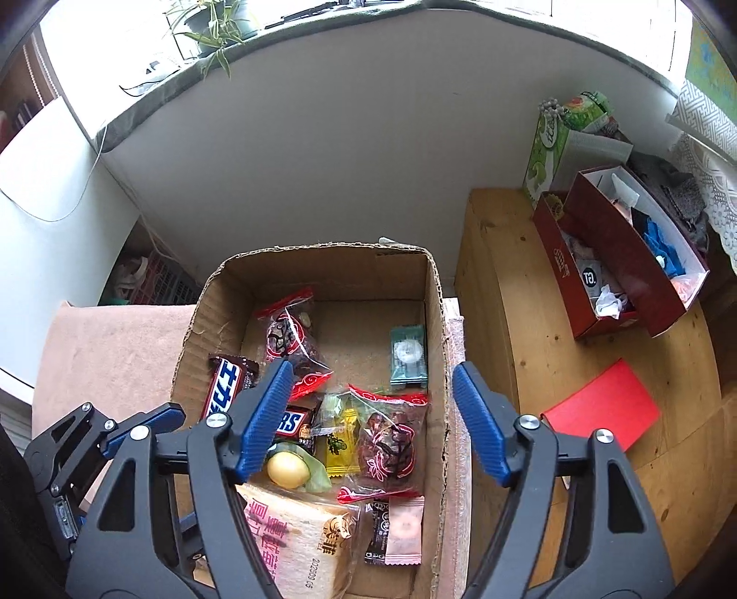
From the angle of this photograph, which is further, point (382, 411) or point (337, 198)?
point (337, 198)

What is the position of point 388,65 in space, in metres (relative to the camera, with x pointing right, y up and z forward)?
(0.034, 0.402, 0.387)

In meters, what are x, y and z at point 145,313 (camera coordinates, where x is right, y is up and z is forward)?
(-0.282, -0.028, 0.275)

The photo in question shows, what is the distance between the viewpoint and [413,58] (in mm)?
372

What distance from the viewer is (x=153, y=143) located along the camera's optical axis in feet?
1.528

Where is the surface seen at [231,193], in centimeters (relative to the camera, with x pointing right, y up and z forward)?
(-35.1, 24.9, 63.4)

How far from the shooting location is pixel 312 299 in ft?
0.709

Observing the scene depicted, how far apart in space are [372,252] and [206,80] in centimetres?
53.6

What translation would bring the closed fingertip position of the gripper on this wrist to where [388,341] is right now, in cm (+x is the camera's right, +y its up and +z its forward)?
(1.3, -0.1, 8.2)

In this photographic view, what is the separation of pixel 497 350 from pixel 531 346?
81mm

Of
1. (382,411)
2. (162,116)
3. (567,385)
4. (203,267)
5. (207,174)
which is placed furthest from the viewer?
(203,267)

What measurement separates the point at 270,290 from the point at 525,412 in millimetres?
415

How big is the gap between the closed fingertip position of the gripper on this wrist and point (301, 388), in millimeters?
72

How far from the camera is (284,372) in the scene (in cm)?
10.4

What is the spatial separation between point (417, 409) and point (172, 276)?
101.9 cm

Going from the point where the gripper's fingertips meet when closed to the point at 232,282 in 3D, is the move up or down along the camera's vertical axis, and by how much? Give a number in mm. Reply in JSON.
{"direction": "up", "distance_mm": 44}

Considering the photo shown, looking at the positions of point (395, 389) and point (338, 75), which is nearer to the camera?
point (395, 389)

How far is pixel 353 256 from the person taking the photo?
192mm

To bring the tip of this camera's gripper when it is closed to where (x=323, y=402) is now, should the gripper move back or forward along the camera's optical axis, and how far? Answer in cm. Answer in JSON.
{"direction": "forward", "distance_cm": 5.3}

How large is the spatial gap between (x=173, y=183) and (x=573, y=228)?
945mm

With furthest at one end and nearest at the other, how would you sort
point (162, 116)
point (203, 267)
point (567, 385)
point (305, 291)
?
point (203, 267), point (162, 116), point (567, 385), point (305, 291)

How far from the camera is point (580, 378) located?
377 millimetres

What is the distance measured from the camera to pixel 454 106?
45.3cm

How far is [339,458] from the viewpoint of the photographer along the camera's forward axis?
16.6cm

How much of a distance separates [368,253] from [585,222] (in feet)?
1.527

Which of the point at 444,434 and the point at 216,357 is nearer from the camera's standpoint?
the point at 444,434

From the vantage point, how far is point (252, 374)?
19.8 centimetres
